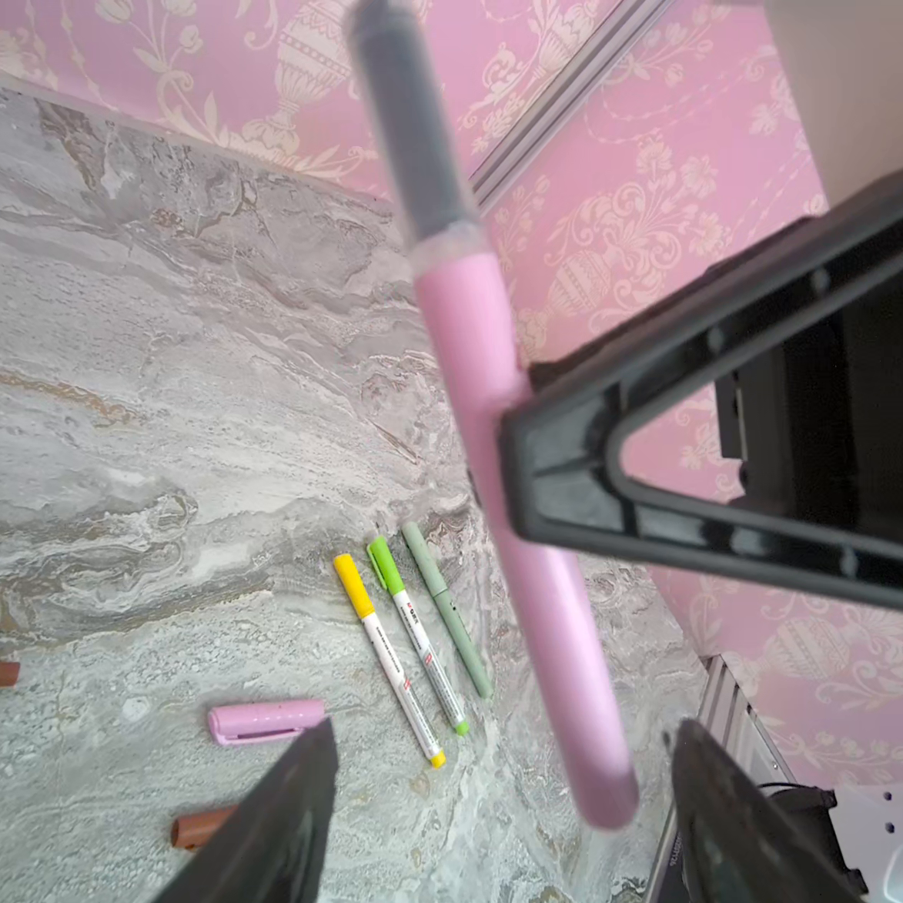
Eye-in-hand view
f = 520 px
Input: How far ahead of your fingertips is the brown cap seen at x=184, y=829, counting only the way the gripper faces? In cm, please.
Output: Approx. 7.4 cm
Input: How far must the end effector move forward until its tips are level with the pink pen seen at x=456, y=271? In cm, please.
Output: Approx. 0.8 cm
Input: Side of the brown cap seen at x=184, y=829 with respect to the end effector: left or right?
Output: Left
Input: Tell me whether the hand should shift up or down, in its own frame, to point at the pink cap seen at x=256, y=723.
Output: Down
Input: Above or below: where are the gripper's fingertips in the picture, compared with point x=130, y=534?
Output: Below
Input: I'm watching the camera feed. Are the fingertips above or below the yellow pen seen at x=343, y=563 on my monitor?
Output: Below
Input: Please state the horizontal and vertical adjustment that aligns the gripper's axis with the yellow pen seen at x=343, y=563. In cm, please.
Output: 10.6 cm to the left, 13.3 cm down
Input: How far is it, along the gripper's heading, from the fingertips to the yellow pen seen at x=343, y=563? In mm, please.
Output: Approx. 224 mm
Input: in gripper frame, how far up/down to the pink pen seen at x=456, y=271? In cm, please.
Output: 7.7 cm up
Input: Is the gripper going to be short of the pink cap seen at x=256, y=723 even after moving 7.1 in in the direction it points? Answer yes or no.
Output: No
